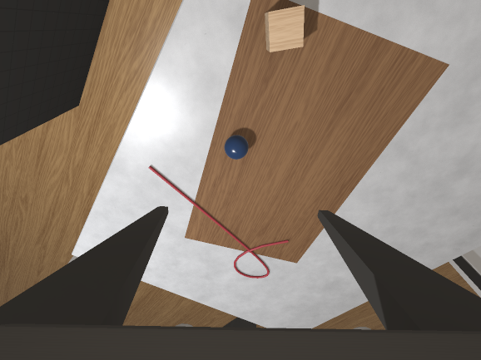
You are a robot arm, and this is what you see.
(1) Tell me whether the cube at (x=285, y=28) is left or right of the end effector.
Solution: right
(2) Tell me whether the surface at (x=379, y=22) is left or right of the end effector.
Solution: right
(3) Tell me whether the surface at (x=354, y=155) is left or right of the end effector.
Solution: right
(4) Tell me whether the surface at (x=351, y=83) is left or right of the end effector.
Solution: right
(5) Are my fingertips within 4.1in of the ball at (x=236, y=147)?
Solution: no
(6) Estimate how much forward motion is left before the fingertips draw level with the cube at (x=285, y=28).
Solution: about 8.5in
